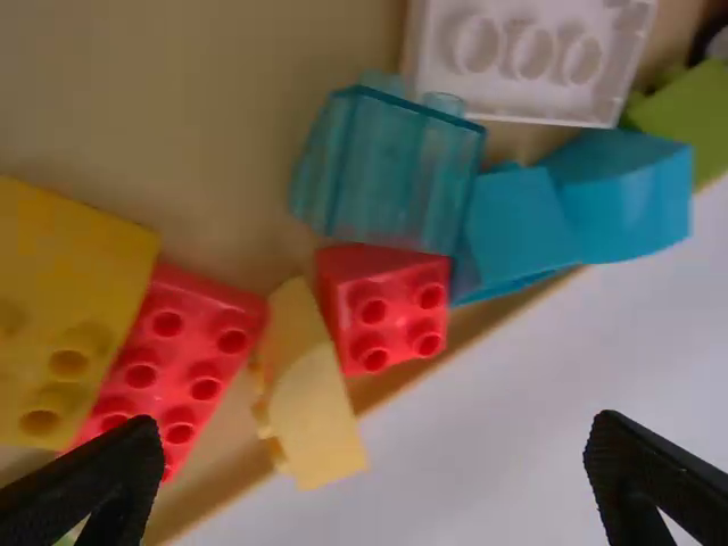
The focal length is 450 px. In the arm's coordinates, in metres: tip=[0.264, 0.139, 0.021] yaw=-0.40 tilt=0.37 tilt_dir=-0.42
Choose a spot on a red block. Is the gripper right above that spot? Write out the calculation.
Red block: pixel (387, 308)
Going straight down, the gripper lands at: (345, 379)
Gap right in the image ≈ 0.015 m
Gap up in the image ≈ 0.013 m
Image right, in the arm's axes = (cos(yaw), sin(yaw)) = (cos(-0.40), sin(-0.40)) = (0.921, -0.389)
Image up, in the arm's axes = (-sin(yaw), cos(yaw)) = (0.389, 0.921)
Move = gap right × image right + gap up × image up = 0.015 × (0.921, -0.389) + 0.013 × (0.389, 0.921) = (0.019, 0.006) m
Goal = tip + move = (0.264, 0.139) + (0.019, 0.006) = (0.283, 0.145) m
Length of the move = √(0.019² + 0.006²) = 0.01992 m
Lined up (within 0.02 m)? 0.01992 < 0.02, so yes
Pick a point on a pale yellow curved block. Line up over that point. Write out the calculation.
Pale yellow curved block: pixel (313, 410)
Going straight down, the gripper lands at: (345, 379)
Gap right in the image ≈ -0.009 m
Gap up in the image ≈ -0.008 m
Image right, in the arm's axes = (cos(yaw), sin(yaw)) = (cos(-0.40), sin(-0.40)) = (0.921, -0.389)
Image up, in the arm's axes = (-sin(yaw), cos(yaw)) = (0.389, 0.921)
Move = gap right × image right + gap up × image up = -0.009 × (0.921, -0.389) + (-0.008) × (0.389, 0.921) = (-0.011, -0.004) m
Goal = tip + move = (0.264, 0.139) + (-0.011, -0.004) = (0.253, 0.135) m
Length of the move = √((-0.011)² + (-0.004)²) = 0.012 m
Already lined up (within 0.02 m)? 0.012 < 0.02, so yes
